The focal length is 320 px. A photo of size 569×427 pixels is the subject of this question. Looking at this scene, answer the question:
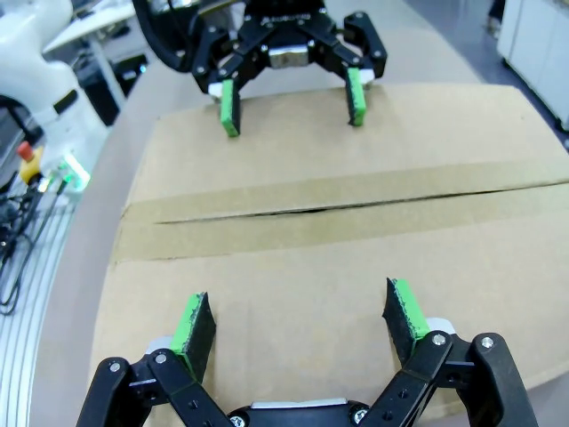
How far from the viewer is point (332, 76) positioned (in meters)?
0.450

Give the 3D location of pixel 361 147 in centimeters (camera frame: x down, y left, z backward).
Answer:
(-4.7, -4.9, -20.1)

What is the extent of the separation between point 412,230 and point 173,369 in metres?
0.129

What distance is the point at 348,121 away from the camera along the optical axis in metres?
0.223

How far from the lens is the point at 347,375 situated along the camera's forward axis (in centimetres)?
12.3

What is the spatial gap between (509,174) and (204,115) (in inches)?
9.00

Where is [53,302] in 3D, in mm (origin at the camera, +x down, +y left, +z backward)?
(92, 257, -286)

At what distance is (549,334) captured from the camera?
0.113 m

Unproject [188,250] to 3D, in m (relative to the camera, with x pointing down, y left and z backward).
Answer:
(0.016, 0.052, -0.168)

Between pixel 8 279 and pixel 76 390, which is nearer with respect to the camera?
pixel 76 390

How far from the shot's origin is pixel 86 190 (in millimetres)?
379

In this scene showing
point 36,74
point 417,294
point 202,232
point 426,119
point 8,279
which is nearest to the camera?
point 417,294

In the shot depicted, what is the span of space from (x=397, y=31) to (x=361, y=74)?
0.456 metres

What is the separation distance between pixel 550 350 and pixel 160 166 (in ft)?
0.839

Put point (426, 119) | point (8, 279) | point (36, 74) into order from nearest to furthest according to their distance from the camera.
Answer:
1. point (426, 119)
2. point (36, 74)
3. point (8, 279)

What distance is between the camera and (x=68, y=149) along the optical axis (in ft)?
1.698

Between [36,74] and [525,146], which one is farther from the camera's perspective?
[36,74]

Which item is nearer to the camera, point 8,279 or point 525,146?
point 525,146

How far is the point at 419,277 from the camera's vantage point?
0.472ft

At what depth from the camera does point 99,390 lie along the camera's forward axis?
3.10 inches

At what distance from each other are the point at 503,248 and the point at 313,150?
13.0 cm

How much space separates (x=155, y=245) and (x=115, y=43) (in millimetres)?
4002

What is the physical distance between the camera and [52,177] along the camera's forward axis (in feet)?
1.796
